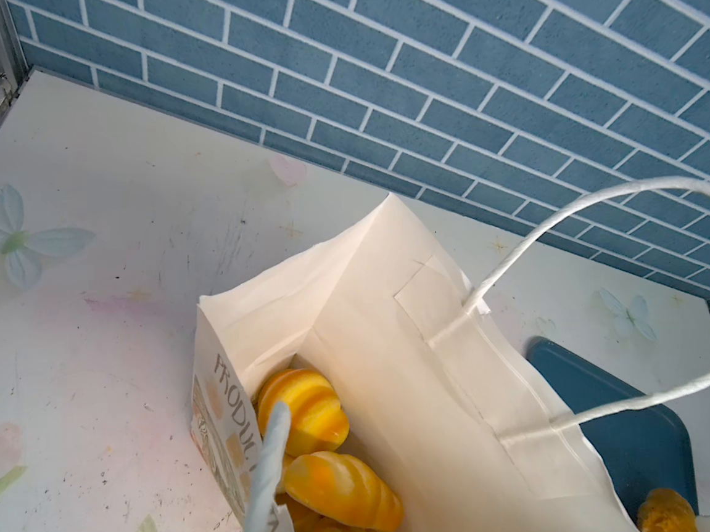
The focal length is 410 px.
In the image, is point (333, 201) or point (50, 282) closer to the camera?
point (50, 282)

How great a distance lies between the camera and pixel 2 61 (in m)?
0.511

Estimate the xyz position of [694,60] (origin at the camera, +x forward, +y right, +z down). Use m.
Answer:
(0.512, 0.361, -0.199)

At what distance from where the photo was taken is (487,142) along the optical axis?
604 millimetres

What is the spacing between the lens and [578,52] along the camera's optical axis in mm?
510

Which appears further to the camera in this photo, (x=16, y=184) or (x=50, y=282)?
(x=16, y=184)

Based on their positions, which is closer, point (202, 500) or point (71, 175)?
point (202, 500)

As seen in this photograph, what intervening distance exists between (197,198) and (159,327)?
165 mm

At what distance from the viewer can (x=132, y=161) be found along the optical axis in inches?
19.75

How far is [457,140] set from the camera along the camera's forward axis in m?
0.604

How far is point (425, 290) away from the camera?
8.60 inches

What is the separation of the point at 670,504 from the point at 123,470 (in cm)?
58.3

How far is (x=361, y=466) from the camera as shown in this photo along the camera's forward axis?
0.910 ft

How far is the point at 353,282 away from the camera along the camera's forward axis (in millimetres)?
252

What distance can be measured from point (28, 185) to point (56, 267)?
3.95 inches

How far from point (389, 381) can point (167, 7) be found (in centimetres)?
46.2

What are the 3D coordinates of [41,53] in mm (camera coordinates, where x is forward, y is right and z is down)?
(538, -392, -243)

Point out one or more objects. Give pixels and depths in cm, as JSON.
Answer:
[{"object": "cream-white paper bag", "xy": [424, 383], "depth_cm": 25.0}]
